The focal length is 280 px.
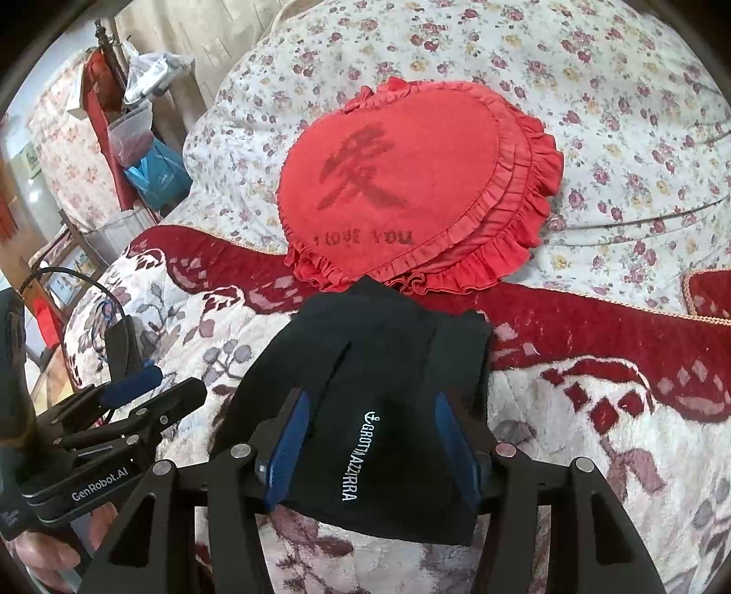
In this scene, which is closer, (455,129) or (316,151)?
(455,129)

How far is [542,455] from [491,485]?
128 mm

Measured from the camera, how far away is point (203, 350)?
1.090ft

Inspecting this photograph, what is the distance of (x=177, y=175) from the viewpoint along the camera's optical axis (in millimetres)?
770

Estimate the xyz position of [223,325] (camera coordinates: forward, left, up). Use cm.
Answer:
(35.6, 20.0, -0.3)

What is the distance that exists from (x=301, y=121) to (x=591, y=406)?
65.4 centimetres

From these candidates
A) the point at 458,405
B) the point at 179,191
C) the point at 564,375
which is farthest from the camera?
the point at 179,191

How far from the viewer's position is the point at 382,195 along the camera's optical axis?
0.973 feet

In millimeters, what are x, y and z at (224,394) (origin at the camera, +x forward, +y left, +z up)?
(269, 154, -76)

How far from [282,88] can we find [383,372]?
61.1 cm

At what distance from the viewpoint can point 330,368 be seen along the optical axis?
0.667 feet

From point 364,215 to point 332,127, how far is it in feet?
0.557

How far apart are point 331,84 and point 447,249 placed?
1.357 ft

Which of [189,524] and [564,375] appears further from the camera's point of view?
[564,375]

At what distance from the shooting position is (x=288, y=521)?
17.1 cm

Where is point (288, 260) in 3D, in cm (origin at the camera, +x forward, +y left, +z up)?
(43.0, 12.6, 10.1)

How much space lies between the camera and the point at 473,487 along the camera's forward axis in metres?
0.067

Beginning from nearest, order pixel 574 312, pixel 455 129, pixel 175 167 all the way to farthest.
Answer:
1. pixel 574 312
2. pixel 455 129
3. pixel 175 167

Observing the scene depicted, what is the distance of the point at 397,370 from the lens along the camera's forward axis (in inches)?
7.61

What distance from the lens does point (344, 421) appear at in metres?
0.177

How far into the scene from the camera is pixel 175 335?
39.2 centimetres

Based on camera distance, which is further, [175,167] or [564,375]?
[175,167]

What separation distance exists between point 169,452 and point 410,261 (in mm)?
354
